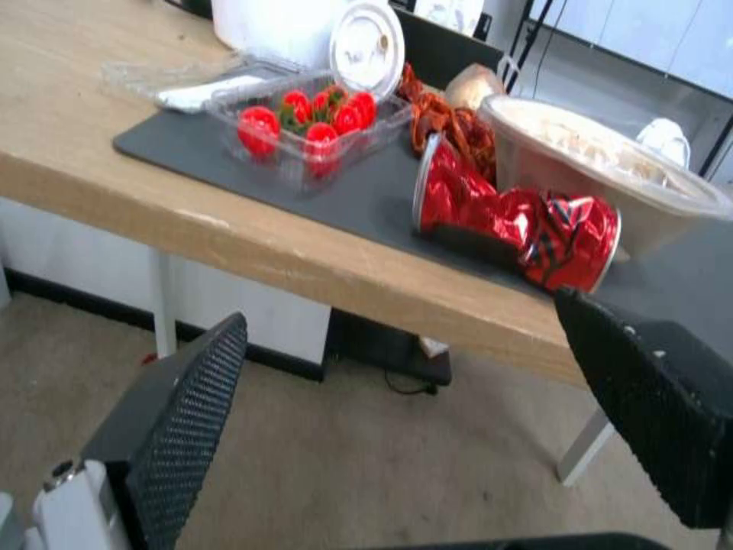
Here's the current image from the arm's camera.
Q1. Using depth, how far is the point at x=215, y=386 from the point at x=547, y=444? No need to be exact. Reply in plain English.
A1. distance from the point at x=215, y=386 to the point at x=547, y=444 is roughly 136 centimeters

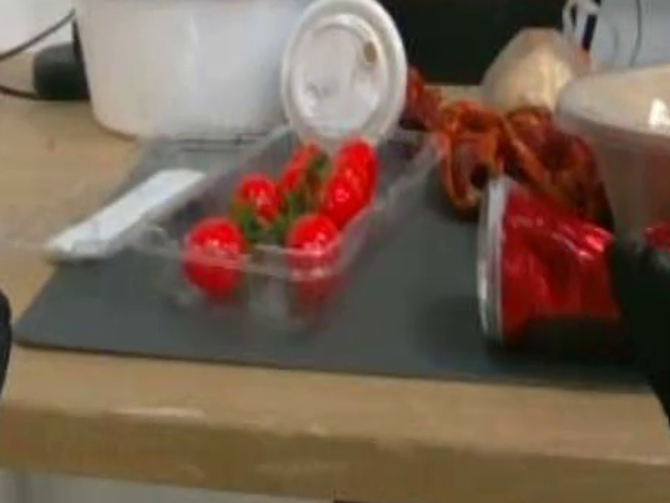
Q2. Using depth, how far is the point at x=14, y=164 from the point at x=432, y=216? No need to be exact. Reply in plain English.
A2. distance from the point at x=14, y=164 to the point at x=432, y=216 is roughly 29 centimeters

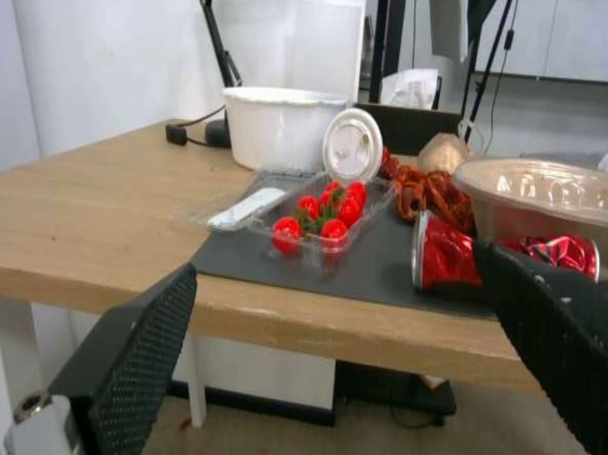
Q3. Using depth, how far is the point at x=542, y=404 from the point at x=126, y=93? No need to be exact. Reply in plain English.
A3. distance from the point at x=542, y=404 to the point at x=126, y=93 is roughly 162 centimeters

